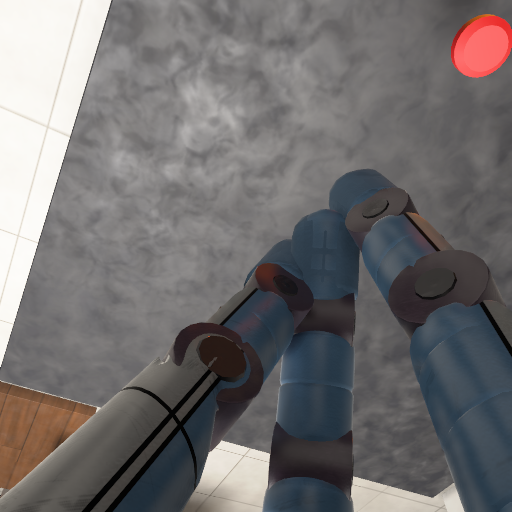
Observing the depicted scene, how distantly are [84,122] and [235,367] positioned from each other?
542 mm

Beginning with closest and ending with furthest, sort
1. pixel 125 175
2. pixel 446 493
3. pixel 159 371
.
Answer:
pixel 159 371, pixel 125 175, pixel 446 493

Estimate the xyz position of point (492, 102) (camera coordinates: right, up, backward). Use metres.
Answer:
(0.276, 0.179, -0.555)

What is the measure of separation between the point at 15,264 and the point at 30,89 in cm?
60.5

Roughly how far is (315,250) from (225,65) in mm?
457

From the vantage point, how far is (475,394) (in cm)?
6.3

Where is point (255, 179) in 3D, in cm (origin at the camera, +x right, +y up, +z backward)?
(-0.1, 9.7, -60.5)

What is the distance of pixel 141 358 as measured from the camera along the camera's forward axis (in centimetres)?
79.0

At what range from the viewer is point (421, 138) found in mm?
578

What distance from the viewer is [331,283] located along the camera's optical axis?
117 mm

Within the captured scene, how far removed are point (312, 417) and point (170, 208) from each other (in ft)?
1.787

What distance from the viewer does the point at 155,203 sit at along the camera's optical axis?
0.621 metres

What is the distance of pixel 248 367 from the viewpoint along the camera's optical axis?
8.5 cm

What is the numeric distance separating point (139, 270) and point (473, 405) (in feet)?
2.136

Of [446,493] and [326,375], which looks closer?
[326,375]

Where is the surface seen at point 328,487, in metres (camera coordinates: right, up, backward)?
(0.015, -0.048, -0.098)

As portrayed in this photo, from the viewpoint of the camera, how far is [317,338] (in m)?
0.112

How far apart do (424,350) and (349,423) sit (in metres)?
0.040

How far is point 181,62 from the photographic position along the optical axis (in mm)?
520

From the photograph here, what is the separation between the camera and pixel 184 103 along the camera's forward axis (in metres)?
0.546

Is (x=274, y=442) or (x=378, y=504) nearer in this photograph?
(x=274, y=442)

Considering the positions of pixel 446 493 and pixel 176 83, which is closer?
pixel 176 83

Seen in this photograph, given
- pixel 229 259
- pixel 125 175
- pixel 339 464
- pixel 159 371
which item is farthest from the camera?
pixel 229 259
